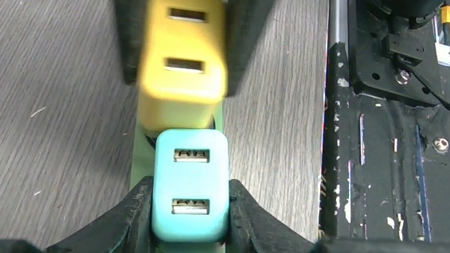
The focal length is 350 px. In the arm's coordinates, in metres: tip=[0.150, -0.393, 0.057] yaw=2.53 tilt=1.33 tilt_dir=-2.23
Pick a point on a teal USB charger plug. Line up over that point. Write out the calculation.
Teal USB charger plug: at (190, 190)
Where the gripper would land: (188, 186)
Error right in the picture ~ -0.004 m
Error up in the picture ~ -0.013 m
Picture right, in the arm's axes = (cos(yaw), sin(yaw)) = (cos(2.53), sin(2.53)) = (-0.819, 0.574)
Picture up, in the arm's axes = (-sin(yaw), cos(yaw)) = (-0.574, -0.819)
Move = error right * picture right + error up * picture up = -0.004 * (-0.819, 0.574) + (-0.013) * (-0.574, -0.819) = (0.011, 0.008) m
New position = tip + move = (0.150, -0.393) + (0.011, 0.008) = (0.161, -0.385) m
Distance to move = sqrt(0.011**2 + 0.008**2) = 0.014 m
Lined up already (within 0.02 m)? 0.014 < 0.02, so yes
